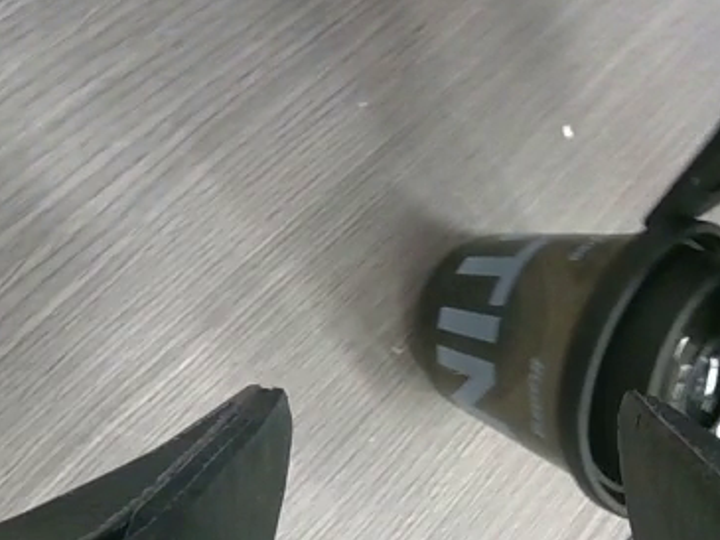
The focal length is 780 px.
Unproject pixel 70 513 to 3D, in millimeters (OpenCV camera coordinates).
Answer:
(-32, 27, 89)

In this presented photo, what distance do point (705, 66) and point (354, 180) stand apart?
19.9cm

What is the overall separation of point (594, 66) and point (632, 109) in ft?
0.099

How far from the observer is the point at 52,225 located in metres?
0.217

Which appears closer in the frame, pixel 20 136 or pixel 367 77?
pixel 20 136

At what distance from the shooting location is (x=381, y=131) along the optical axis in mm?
265

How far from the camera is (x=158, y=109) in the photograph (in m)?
0.227

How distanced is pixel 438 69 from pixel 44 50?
125 mm

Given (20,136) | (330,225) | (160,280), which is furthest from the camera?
(330,225)

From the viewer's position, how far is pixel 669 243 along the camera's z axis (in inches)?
7.75

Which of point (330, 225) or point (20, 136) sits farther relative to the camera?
point (330, 225)

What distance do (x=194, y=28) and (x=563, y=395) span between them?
0.145 meters

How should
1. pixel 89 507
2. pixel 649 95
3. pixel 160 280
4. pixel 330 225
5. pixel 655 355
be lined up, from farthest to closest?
pixel 649 95, pixel 330 225, pixel 160 280, pixel 655 355, pixel 89 507

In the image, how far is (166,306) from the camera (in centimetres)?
23.4

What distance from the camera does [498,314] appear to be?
22.8 cm

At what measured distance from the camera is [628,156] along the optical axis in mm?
331

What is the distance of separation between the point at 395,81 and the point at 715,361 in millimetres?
138

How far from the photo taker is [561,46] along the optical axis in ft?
0.994

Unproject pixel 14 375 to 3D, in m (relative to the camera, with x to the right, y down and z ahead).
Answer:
(-0.090, 0.028, 0.216)

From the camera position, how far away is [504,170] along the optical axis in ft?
0.968

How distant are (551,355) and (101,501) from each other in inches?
5.41

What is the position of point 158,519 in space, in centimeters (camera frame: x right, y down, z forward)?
(-2.2, 2.8, 8.9)

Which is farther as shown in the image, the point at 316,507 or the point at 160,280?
the point at 316,507
